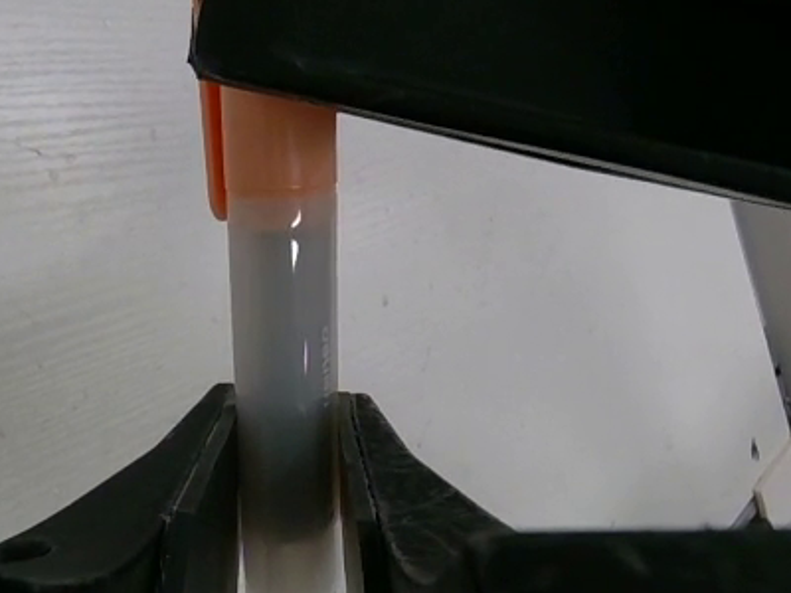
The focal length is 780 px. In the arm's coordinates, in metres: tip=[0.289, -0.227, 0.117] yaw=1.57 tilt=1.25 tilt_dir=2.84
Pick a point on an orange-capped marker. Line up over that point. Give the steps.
Orange-capped marker: at (279, 348)
Going straight down, the gripper lands at: (60, 444)
Offset right in the picture ~ -0.022 m (measured parallel to the ground, though from here the point appears right of the landing spot)
Offset up in the picture ~ 0.004 m
Picture right, in the arm's axes = (cos(yaw), sin(yaw)) = (cos(1.57), sin(1.57)) = (0.001, 1.000)
Picture up, in the arm's axes = (-sin(yaw), cos(yaw)) = (-1.000, 0.001)
Move = offset right * picture right + offset up * picture up = -0.022 * (0.001, 1.000) + 0.004 * (-1.000, 0.001) = (-0.004, -0.022) m
Target = tip + move = (0.289, -0.227) + (-0.004, -0.022) = (0.285, -0.249) m
Length of the move = sqrt((-0.004)**2 + (-0.022)**2) = 0.022 m
Lined up before moving (within 0.02 m)? 0.022 >= 0.02, so no
